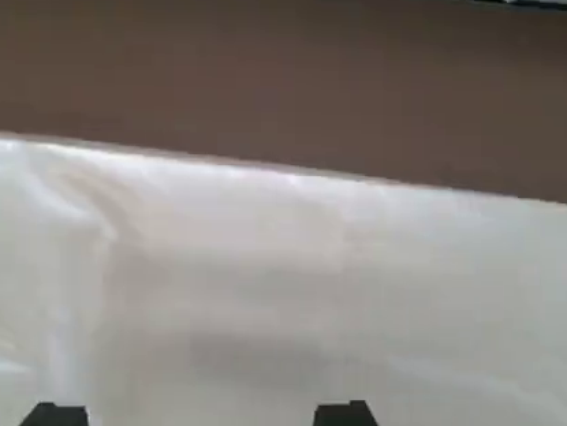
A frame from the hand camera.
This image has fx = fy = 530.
Say how far the tablecloth at x=343, y=284 is from pixel x=523, y=108. In metres, please. Number only. 0.219
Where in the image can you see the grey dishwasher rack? grey dishwasher rack not visible
Is pixel x=361, y=104 at less than 0.4 meters from the camera? nope
